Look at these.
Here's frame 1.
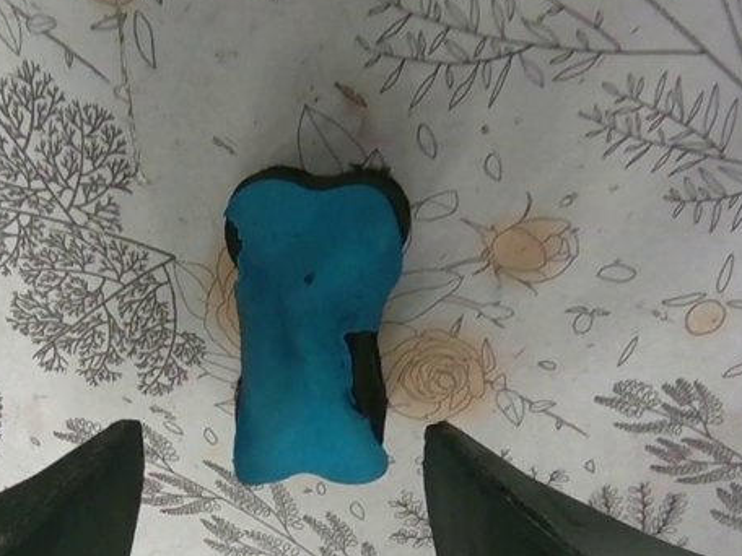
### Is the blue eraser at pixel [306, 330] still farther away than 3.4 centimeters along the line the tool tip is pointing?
no

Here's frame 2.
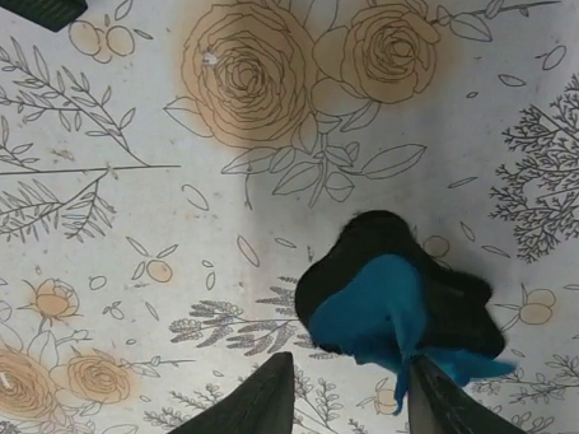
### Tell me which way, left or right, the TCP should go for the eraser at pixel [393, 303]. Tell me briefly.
right

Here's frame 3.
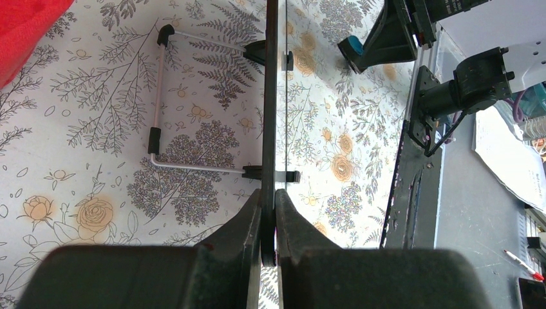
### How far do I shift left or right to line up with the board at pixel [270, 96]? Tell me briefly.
Looks like 0.1 centimeters to the right.

